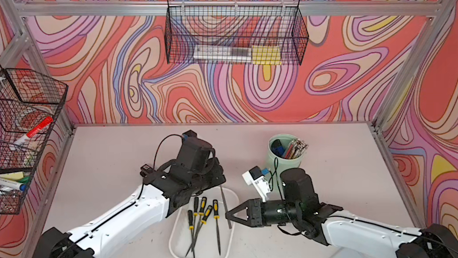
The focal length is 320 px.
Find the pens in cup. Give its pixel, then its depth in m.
(294, 149), 0.920 m
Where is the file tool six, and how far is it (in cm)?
(204, 221), 96.7 cm
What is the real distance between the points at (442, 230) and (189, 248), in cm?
60.7
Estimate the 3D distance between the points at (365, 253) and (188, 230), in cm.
51.3
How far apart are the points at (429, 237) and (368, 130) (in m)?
0.795
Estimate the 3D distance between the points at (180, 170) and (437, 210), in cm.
80.4
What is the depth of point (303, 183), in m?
0.696
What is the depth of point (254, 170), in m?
0.812
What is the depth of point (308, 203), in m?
0.711
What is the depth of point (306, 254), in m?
0.912
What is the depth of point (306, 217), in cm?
69.1
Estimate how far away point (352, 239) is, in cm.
59.0
